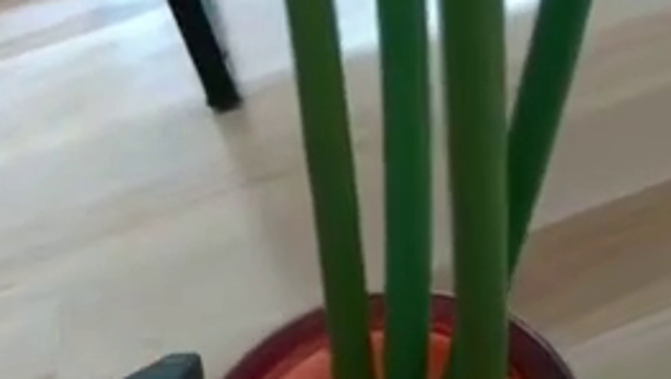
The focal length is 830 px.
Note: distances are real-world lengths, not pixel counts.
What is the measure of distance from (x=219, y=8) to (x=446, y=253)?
203mm

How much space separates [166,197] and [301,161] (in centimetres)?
4.8

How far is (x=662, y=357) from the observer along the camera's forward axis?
194 millimetres

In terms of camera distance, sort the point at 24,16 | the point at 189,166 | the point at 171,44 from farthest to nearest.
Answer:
1. the point at 24,16
2. the point at 171,44
3. the point at 189,166

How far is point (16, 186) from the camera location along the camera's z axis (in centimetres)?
32.1

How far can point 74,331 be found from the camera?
0.252 meters

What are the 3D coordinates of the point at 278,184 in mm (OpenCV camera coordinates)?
(-19, -1, 284)

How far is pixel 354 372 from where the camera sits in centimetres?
7.8

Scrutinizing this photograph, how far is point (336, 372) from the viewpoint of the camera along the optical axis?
0.079 meters

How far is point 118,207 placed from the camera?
0.971 feet

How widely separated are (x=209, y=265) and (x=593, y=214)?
0.388ft

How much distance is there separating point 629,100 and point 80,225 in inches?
7.59

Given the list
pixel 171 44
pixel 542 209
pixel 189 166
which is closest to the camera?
pixel 542 209

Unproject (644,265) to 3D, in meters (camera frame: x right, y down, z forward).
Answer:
(0.085, 0.021, 0.218)

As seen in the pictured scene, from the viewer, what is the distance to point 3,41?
42.1 centimetres

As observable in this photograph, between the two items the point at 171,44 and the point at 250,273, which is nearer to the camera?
the point at 250,273

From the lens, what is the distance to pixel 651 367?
7.58 inches

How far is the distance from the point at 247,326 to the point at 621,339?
103 millimetres

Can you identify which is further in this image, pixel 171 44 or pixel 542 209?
pixel 171 44

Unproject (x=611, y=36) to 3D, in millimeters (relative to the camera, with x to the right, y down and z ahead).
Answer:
(103, -57, 305)

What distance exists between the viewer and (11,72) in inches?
15.53

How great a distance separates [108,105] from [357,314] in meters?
0.292
